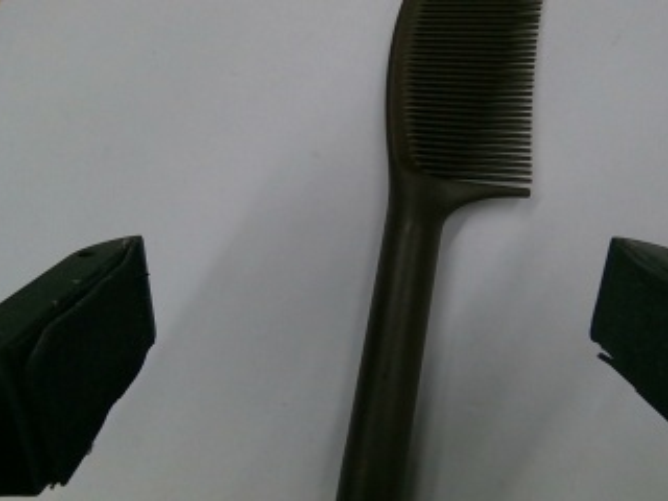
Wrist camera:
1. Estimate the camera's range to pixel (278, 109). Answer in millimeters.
180 mm
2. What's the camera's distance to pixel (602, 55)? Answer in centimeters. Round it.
15 cm
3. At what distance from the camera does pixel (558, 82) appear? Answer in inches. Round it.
6 in
